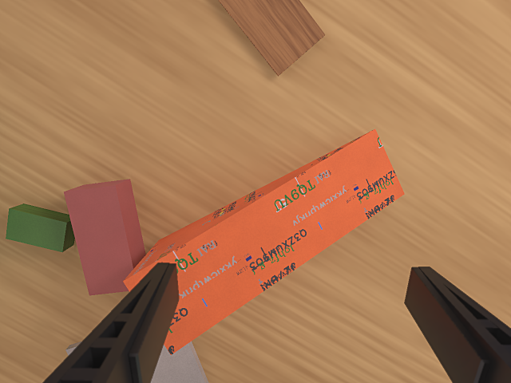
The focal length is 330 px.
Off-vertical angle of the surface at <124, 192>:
0°
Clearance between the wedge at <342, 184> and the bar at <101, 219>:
1.0cm
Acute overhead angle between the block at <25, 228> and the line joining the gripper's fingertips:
14°
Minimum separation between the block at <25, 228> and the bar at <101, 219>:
0.8cm
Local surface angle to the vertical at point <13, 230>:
90°
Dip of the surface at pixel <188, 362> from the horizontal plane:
0°
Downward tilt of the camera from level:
78°
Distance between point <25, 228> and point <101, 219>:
5.3cm
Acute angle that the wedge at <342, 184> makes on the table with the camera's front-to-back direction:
58°
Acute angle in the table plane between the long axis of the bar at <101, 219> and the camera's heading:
11°
